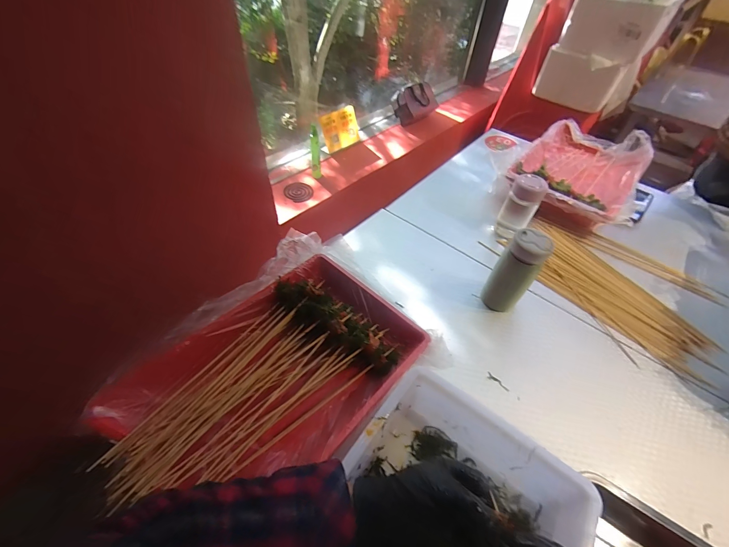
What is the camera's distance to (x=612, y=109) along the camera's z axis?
59.65 inches

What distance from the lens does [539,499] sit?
0.405m

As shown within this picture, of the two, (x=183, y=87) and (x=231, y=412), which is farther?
(x=183, y=87)

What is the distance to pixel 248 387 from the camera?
450mm

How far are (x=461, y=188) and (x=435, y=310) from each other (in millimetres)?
404

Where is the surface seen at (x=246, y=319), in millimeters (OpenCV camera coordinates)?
(-186, 73, 503)

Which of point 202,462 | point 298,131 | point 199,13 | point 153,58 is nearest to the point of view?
point 202,462

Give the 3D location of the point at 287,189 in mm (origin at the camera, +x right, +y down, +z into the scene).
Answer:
(-287, -316, 1196)

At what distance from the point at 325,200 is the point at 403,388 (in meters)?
0.922

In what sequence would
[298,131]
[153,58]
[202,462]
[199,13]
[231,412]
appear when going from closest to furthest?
[202,462]
[231,412]
[153,58]
[199,13]
[298,131]

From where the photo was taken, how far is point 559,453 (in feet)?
1.486

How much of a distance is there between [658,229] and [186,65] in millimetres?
1067

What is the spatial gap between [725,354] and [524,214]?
1.349 ft

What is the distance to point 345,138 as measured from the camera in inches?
54.24

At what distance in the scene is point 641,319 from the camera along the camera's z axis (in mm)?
591

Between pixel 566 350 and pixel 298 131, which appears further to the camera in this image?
pixel 298 131

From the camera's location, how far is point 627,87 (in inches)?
56.21

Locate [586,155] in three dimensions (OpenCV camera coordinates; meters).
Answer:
(0.636, -0.338, 0.913)

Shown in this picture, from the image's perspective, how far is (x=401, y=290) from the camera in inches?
24.48

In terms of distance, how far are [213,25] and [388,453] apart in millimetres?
773

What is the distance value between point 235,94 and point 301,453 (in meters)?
0.677

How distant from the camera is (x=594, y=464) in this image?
445 millimetres

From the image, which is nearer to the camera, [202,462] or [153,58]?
[202,462]
